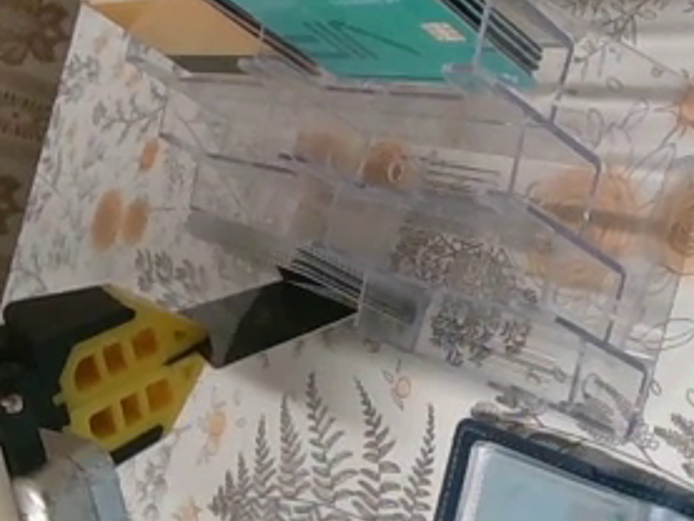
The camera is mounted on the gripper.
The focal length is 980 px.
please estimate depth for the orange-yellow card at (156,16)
The orange-yellow card at (156,16) is at a depth of 32.0 cm.
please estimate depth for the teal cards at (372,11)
The teal cards at (372,11) is at a depth of 24.4 cm.
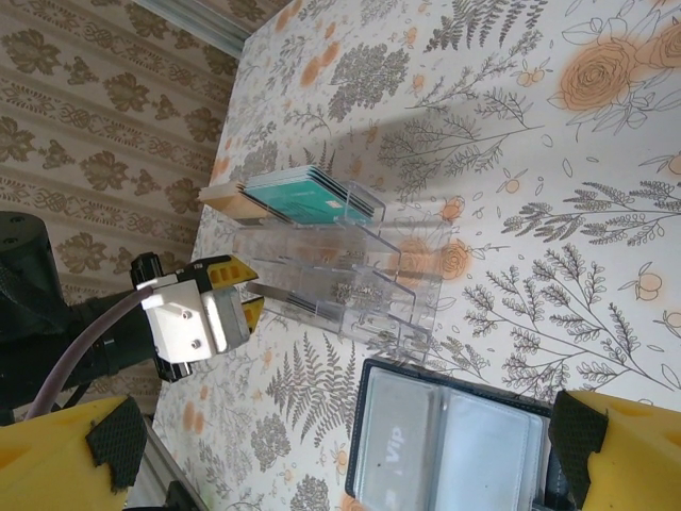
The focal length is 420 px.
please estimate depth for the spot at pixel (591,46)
The spot at pixel (591,46) is at a depth of 25.1 cm.
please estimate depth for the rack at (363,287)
The rack at (363,287) is at a depth of 36.1 cm.
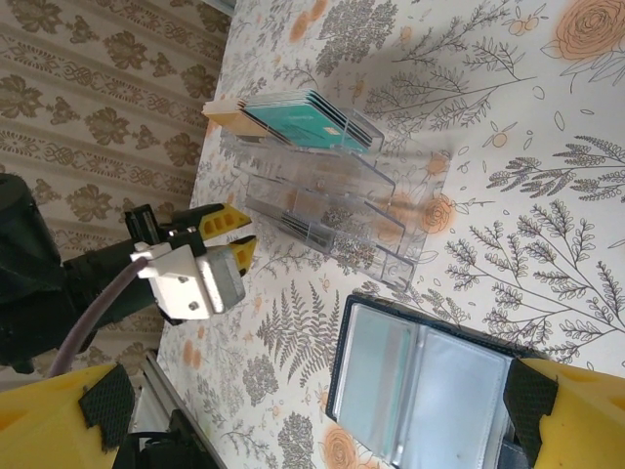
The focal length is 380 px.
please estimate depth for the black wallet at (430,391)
The black wallet at (430,391) is at a depth of 24.1 cm.
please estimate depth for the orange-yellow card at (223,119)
The orange-yellow card at (223,119) is at a depth of 33.1 cm.
